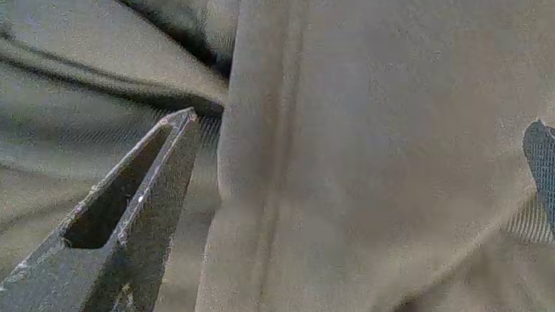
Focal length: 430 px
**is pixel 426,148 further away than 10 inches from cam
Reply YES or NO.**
NO

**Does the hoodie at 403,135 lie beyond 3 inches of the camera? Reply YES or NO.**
YES

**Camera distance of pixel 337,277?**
about 6.2 inches

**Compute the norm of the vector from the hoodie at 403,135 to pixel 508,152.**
about 1.6 inches

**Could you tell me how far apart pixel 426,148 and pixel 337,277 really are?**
about 2.3 inches

